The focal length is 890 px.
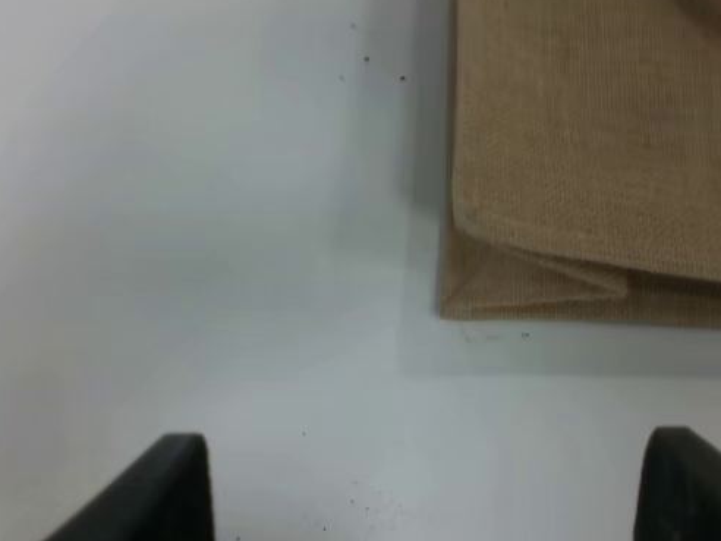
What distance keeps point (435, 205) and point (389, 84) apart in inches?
2.85

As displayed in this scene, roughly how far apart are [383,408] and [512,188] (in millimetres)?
108

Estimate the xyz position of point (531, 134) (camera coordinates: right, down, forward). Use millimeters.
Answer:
(73, -58, 379)

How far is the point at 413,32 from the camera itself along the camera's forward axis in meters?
0.464

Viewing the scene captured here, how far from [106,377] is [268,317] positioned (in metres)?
0.073

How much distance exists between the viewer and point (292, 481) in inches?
14.42

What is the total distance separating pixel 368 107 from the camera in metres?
0.448

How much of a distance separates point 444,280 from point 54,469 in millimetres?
182

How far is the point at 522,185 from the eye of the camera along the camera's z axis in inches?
14.30

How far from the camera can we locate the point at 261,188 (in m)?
0.428

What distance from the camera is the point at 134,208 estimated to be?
422 millimetres

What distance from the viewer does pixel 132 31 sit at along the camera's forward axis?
18.42 inches

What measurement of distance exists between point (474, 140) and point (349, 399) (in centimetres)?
12.2

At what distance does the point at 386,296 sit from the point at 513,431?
8.2 cm

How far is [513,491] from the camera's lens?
366 mm

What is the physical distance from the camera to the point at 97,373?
1.277ft

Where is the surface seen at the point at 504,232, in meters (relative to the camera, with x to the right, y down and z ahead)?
(0.057, -0.015, 0.350)

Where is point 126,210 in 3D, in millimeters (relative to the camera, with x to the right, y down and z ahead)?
(-109, -28, 422)
